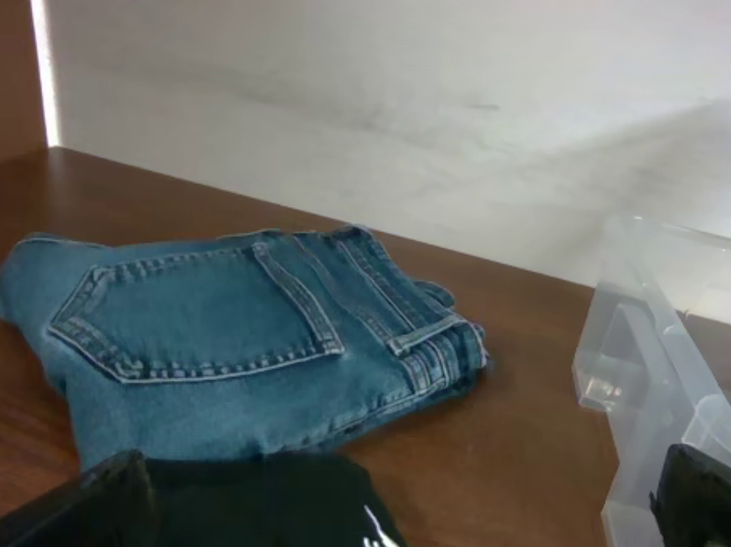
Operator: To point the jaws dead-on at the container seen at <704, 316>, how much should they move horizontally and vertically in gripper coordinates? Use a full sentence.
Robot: To center the container seen at <704, 316> on the tool axis, the gripper moves 0.245 meters to the right and 0.137 meters down.
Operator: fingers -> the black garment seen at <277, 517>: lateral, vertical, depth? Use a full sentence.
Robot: Using the gripper's own axes, the move from the fingertips to the black garment seen at <277, 517> is 0.062 meters to the left, 0.131 meters down and 0.102 meters forward.
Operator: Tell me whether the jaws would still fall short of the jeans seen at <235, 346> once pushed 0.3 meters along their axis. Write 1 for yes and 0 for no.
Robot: 0
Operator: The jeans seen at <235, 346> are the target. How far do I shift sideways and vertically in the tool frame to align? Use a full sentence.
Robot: The alignment correction needed for the jeans seen at <235, 346> in the tool frame is 0.104 meters to the left and 0.094 meters down.
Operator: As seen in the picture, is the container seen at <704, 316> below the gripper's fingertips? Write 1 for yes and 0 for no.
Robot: 0.
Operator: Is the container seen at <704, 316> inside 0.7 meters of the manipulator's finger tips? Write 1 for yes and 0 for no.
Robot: 1
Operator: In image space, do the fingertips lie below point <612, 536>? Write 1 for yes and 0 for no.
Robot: 0.
